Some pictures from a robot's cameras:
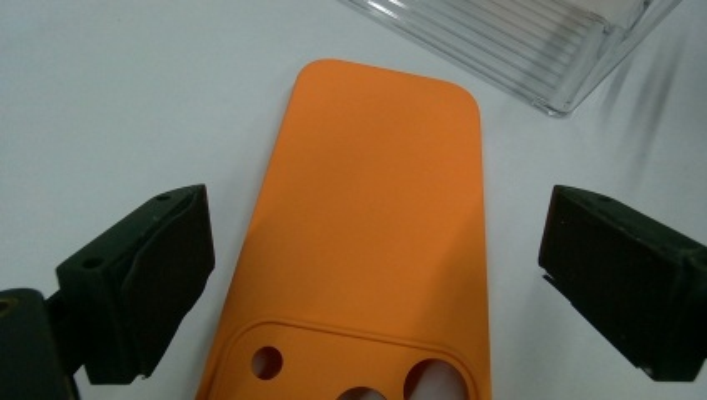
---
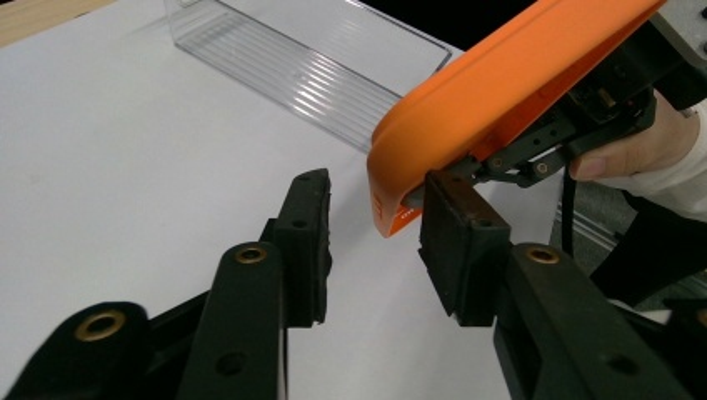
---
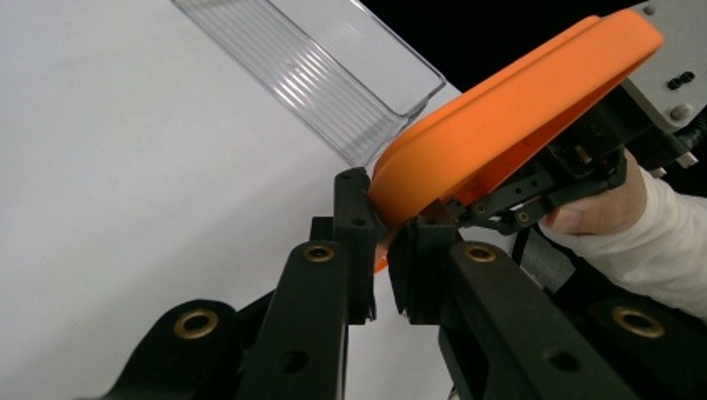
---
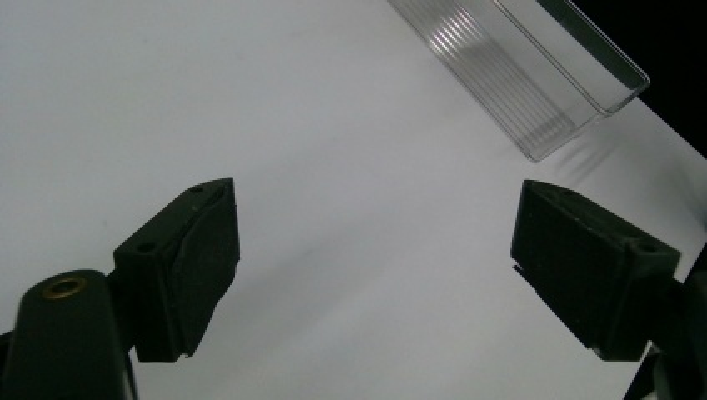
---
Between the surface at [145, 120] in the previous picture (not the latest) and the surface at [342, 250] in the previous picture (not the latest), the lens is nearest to the surface at [342, 250] in the previous picture (not the latest).
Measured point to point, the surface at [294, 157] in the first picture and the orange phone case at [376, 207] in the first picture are 3.3 cm apart.
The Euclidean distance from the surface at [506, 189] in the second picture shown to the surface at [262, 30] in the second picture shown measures 31.3 cm.
